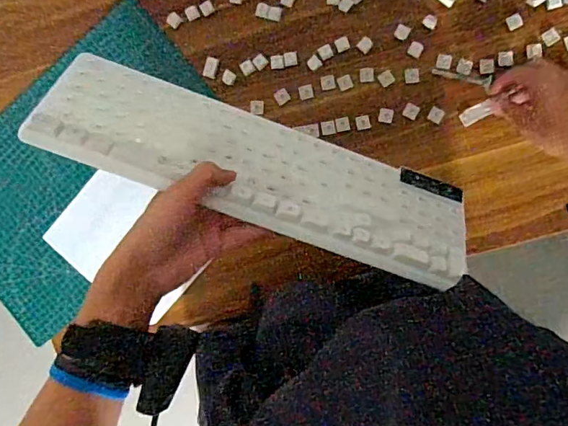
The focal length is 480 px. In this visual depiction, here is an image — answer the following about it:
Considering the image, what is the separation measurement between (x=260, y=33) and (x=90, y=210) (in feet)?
1.15

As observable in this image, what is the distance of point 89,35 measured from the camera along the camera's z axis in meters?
0.67

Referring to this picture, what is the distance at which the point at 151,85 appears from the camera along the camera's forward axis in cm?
50.1

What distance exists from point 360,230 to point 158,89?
0.837ft

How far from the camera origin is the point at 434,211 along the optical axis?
0.50m

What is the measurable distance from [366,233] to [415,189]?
97mm

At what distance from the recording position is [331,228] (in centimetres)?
44.6

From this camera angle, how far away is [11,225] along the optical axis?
715mm

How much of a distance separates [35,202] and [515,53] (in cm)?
71.5

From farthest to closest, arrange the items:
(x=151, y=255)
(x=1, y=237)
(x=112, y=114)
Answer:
(x=1, y=237) > (x=112, y=114) > (x=151, y=255)

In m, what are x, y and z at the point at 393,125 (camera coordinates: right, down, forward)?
(0.149, -0.120, 0.665)

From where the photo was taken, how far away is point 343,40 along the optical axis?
654 millimetres

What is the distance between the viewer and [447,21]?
65.2 cm

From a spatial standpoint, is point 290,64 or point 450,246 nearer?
point 450,246

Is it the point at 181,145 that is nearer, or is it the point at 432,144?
the point at 181,145

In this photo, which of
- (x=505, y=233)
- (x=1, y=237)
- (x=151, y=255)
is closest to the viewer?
(x=151, y=255)

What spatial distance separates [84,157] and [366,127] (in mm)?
389

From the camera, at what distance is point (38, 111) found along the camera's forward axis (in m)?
0.42

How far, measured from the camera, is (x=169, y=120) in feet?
1.58

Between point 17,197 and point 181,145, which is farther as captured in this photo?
point 17,197

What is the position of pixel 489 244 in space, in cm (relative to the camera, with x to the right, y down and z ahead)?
(27.3, 4.2, 65.5)

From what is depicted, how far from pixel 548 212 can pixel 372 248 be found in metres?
0.29

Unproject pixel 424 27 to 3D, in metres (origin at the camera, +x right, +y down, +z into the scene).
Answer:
(0.189, -0.250, 0.654)
